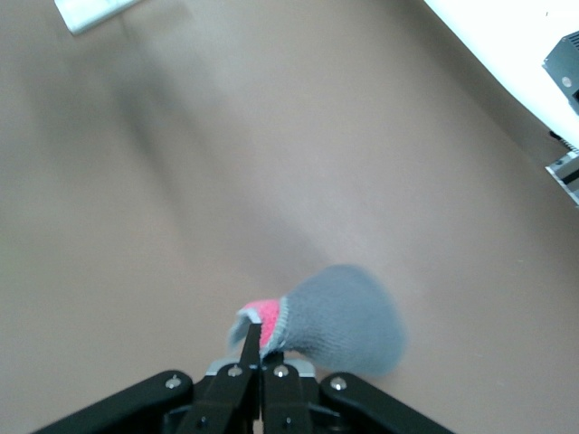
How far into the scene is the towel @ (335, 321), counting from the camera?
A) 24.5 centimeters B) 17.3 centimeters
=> B) 17.3 centimeters
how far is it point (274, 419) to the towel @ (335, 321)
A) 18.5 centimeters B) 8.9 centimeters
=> B) 8.9 centimeters
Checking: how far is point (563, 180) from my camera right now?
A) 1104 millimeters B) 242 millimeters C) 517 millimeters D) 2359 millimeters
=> C) 517 millimeters
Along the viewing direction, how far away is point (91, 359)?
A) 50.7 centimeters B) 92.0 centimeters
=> A) 50.7 centimeters
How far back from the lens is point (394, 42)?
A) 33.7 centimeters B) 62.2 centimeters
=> B) 62.2 centimeters
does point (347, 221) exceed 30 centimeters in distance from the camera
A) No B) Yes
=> B) Yes
